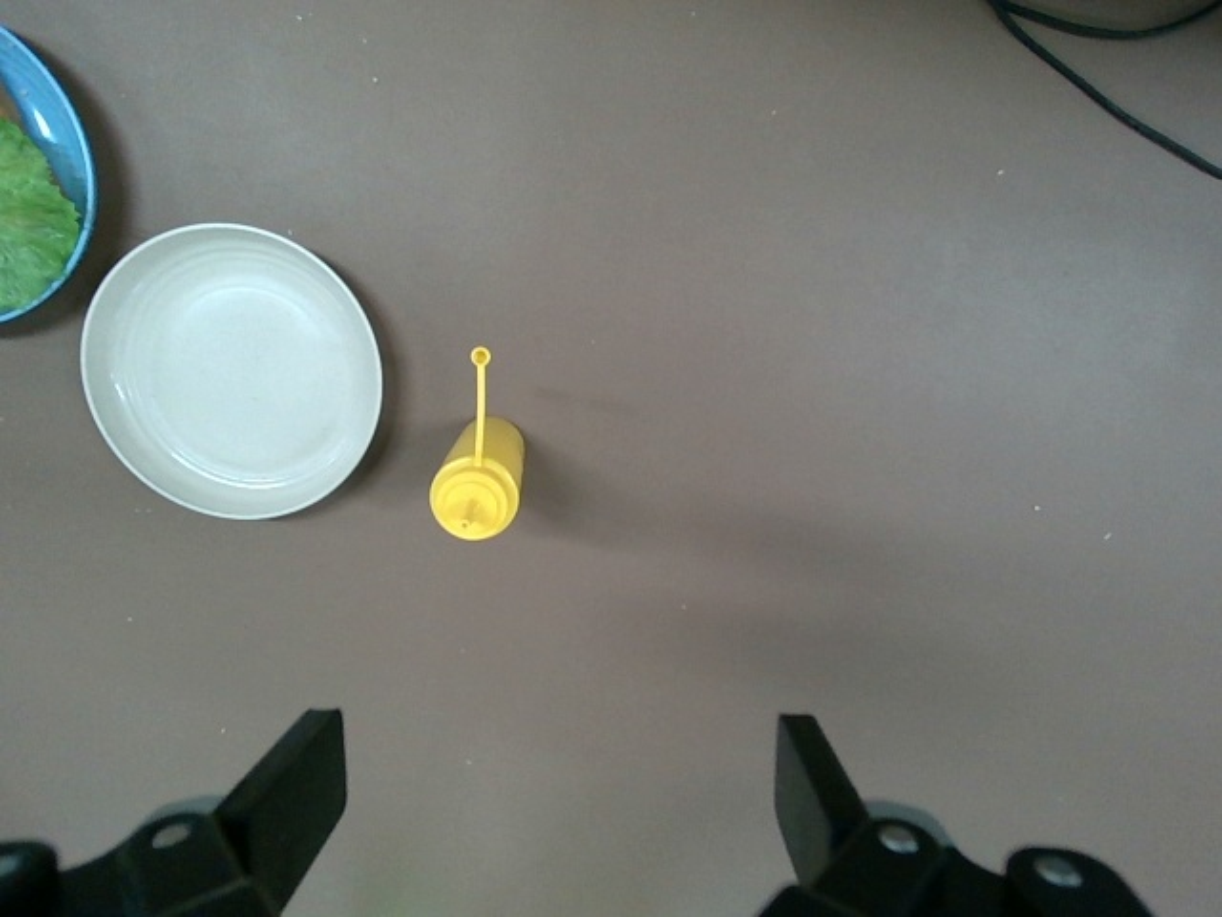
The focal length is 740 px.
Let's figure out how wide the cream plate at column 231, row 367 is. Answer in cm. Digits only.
19.7
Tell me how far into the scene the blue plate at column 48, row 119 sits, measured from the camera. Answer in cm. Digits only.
47.2
